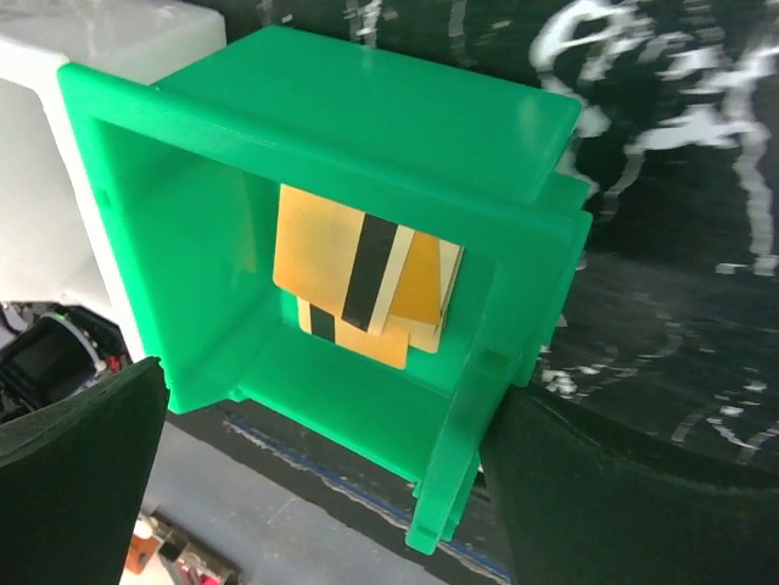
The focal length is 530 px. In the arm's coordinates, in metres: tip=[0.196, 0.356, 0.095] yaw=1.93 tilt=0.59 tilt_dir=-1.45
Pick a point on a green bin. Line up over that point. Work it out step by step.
Green bin: pixel (426, 143)
Spot straight below the gripper: (395, 246)
Offset right in the image ~ 0.021 m
Offset up in the image ~ 0.062 m
Image right, in the arm's axes = (cos(yaw), sin(yaw)) = (cos(1.93), sin(1.93)) = (-0.352, 0.936)
Image up, in the arm's axes = (-sin(yaw), cos(yaw)) = (-0.936, -0.352)
Move = offset right * image right + offset up * image up = 0.021 * (-0.352, 0.936) + 0.062 * (-0.936, -0.352) = (-0.065, -0.002) m
Target = tip + move = (0.196, 0.356) + (-0.065, -0.002) = (0.131, 0.354) m
Distance to move = sqrt((-0.065)**2 + (-0.002)**2) = 0.065 m
Already lined up (within 0.02 m)? 0.065 >= 0.02, so no
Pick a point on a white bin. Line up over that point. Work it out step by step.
White bin: pixel (18, 173)
Spot straight below the gripper: (395, 246)
Offset right in the image ~ -0.173 m
Offset up in the image ~ -0.006 m, ignoring height (the point only appears above the landing spot because of the viewpoint)
Image right, in the arm's axes = (cos(yaw), sin(yaw)) = (cos(1.93), sin(1.93)) = (-0.352, 0.936)
Image up, in the arm's axes = (-sin(yaw), cos(yaw)) = (-0.936, -0.352)
Move = offset right * image right + offset up * image up = -0.173 * (-0.352, 0.936) + (-0.006) * (-0.936, -0.352) = (0.067, -0.160) m
Target = tip + move = (0.196, 0.356) + (0.067, -0.160) = (0.263, 0.196) m
Distance to move = sqrt(0.067**2 + (-0.160)**2) = 0.173 m
Already lined up (within 0.02 m)? 0.173 >= 0.02, so no
